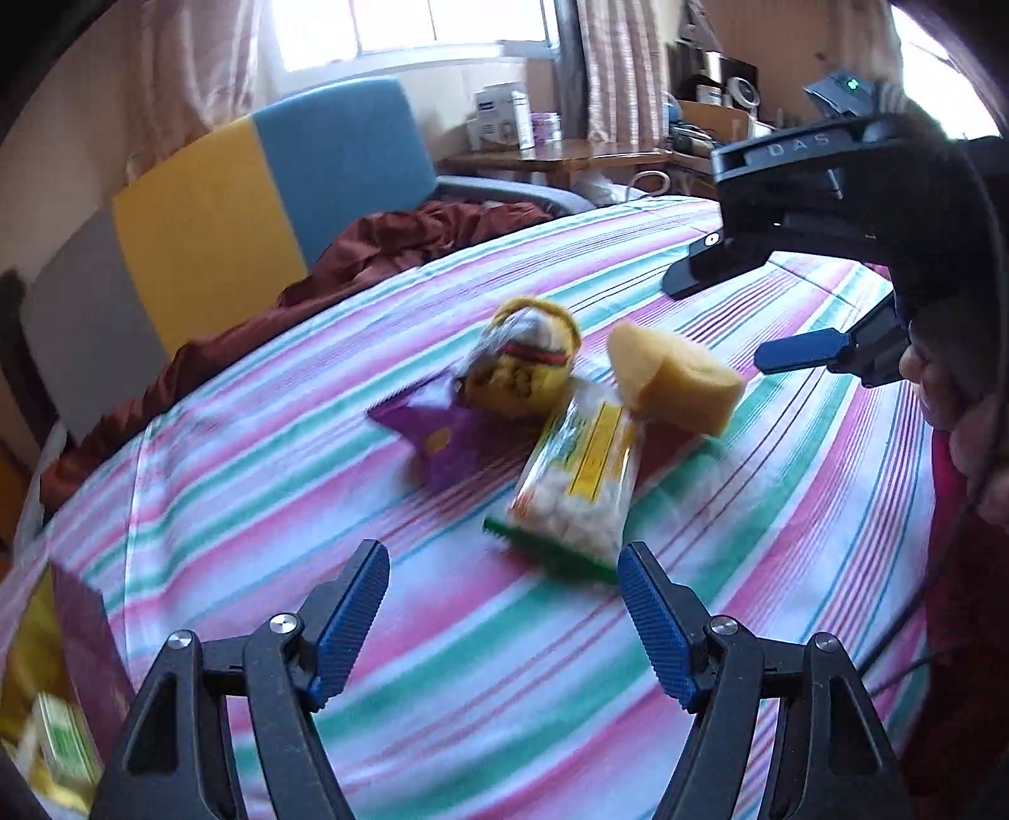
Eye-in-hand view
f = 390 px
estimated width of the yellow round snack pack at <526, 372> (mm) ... 51
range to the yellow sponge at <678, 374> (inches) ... 6
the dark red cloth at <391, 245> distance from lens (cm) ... 51
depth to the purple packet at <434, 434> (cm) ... 18
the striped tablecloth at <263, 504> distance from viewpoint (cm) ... 20
